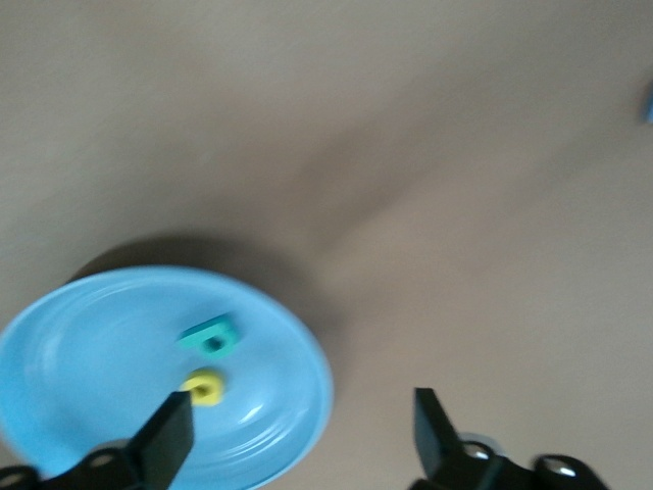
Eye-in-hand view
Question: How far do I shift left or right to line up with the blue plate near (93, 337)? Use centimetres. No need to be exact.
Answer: left by 13 centimetres

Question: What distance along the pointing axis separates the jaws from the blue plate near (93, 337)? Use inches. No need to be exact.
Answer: 3 inches

